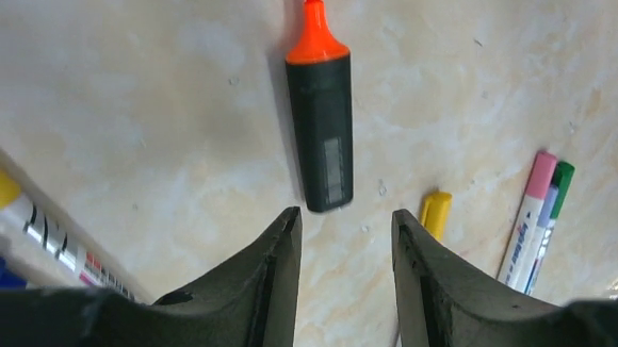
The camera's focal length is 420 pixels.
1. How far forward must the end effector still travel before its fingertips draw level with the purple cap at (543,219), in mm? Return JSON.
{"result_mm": 81}
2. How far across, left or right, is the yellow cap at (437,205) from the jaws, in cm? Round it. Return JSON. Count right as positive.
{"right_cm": 5}
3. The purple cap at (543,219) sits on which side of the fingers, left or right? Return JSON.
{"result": "right"}
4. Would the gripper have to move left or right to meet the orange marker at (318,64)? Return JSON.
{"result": "left"}
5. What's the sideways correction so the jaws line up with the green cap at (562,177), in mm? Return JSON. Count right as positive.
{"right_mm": 147}
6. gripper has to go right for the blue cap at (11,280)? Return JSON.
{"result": false}
